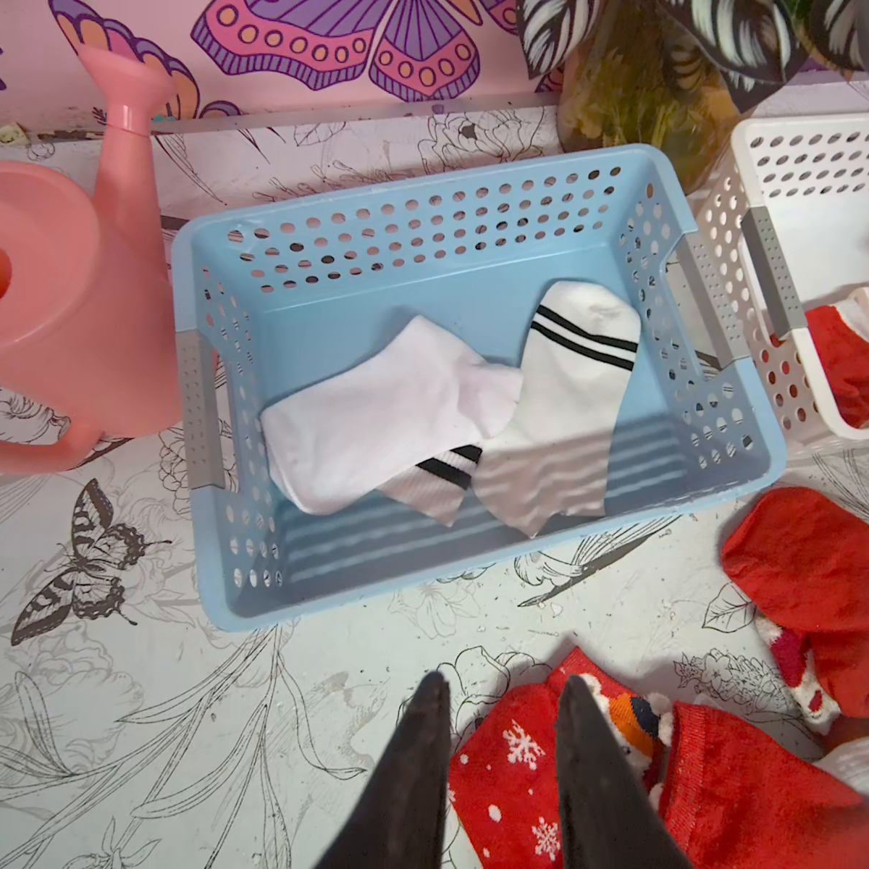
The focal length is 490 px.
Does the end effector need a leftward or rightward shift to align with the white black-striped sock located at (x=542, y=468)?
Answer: To bring the tool in line with the white black-striped sock located at (x=542, y=468), nudge it right.
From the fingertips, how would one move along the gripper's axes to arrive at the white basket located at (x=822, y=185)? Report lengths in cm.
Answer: Reaching the white basket means the fingers travel 25.1 centimetres right, 7.3 centimetres up and 36.1 centimetres forward.
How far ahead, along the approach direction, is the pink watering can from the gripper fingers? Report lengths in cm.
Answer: Only counting the approach direction, the pink watering can is forward of the fingertip plane by 15.8 centimetres.
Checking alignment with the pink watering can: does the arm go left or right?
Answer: To center on the pink watering can, the arm must translate left.
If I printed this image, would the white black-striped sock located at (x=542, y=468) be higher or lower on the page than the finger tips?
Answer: The white black-striped sock located at (x=542, y=468) is higher in the image.
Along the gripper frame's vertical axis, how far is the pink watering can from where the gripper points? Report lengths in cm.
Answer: In the gripper's frame, the pink watering can sits relative to its pointing line, up or down, at 4.6 centimetres up.
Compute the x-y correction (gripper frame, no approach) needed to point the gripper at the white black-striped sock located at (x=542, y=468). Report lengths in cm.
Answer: The in-plane displacement from the gripper axis to the white black-striped sock located at (x=542, y=468) amounts to 2.3 centimetres right and 8.1 centimetres down.
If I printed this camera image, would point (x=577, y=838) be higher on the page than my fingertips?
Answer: No.
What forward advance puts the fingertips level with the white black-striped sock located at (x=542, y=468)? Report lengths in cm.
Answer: The along-axis distance from the fingertips to the white black-striped sock located at (x=542, y=468) works out to 21.2 centimetres.
